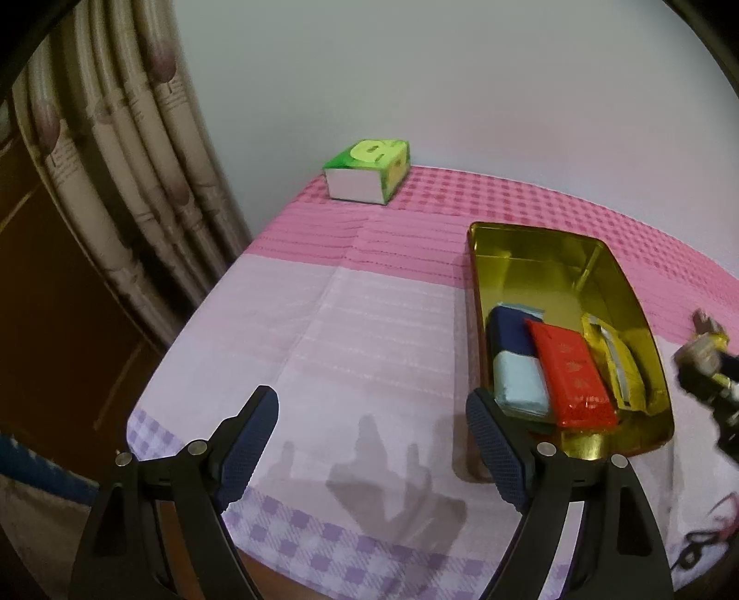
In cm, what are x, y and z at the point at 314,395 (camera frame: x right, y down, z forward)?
(-4.6, 6.8, 22.3)

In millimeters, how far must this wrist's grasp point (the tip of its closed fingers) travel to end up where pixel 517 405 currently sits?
100

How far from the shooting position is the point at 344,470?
182mm

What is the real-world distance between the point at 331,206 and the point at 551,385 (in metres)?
0.37

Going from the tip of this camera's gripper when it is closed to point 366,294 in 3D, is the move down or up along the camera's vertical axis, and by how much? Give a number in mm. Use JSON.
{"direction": "up", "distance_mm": 52}

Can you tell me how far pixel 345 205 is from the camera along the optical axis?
15.81 inches

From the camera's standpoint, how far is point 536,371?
17.3cm

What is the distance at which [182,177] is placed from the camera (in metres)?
0.55

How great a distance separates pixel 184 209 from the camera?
58.6cm

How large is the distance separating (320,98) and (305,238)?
0.32 meters

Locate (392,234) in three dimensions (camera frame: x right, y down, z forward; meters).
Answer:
(0.028, -0.098, 0.346)

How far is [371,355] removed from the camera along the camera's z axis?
9.57 inches

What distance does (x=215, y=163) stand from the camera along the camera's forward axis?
24.39 inches

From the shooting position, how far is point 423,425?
0.652 feet

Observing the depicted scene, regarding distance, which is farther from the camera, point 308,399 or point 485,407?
point 308,399

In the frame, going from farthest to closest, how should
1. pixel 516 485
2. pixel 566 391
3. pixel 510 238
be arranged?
pixel 510 238 > pixel 566 391 > pixel 516 485

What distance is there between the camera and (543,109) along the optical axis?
11.99 inches

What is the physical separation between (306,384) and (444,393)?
113 mm

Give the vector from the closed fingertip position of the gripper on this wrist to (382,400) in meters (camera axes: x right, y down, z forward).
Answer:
(0.010, 0.035, 0.085)

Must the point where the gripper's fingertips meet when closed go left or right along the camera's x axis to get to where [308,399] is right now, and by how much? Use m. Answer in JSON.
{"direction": "left", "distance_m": 0.051}

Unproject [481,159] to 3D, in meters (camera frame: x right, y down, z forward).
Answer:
(0.197, -0.269, 0.423)

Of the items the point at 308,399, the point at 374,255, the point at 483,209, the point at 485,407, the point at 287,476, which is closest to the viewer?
the point at 485,407

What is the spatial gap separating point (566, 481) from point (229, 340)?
0.29m

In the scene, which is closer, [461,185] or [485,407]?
[485,407]

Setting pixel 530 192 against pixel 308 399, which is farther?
pixel 530 192

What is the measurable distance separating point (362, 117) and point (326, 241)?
285 millimetres
